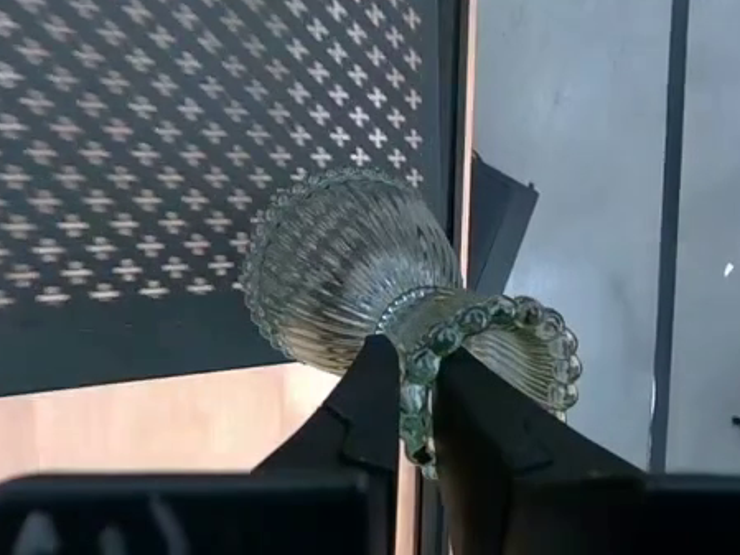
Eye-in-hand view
Quick one: depth of the olive-green glassy holder @ x=345, y=275 in cm? A rough figure will do. Reply in plain English. Answer: About 15cm from the camera.
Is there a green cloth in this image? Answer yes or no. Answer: no
Of the two, the point at x=663, y=455 and the point at x=488, y=149, which is closest to the camera? Reply in plain English. Answer: The point at x=488, y=149 is nearer.
